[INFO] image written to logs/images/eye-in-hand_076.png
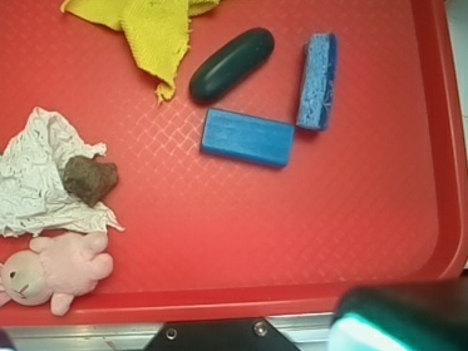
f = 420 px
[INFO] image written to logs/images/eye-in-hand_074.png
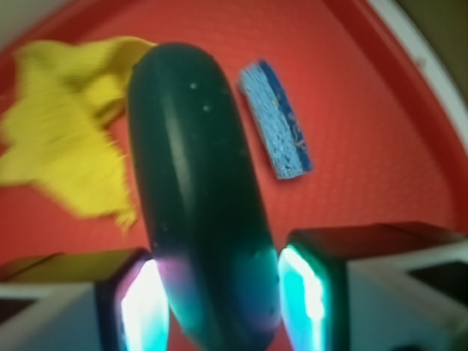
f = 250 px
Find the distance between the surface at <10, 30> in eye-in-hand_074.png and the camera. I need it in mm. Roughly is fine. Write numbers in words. One hundred thirty-five millimetres
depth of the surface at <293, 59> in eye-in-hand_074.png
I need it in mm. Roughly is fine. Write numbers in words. One hundred sixty-six millimetres
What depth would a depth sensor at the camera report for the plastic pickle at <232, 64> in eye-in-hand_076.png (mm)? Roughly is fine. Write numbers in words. Two hundred ninety-two millimetres
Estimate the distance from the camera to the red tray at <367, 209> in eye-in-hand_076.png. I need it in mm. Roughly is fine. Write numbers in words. Three hundred eight millimetres
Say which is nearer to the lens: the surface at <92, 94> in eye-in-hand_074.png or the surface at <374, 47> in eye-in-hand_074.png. The surface at <92, 94> in eye-in-hand_074.png
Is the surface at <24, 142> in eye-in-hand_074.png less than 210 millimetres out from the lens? Yes
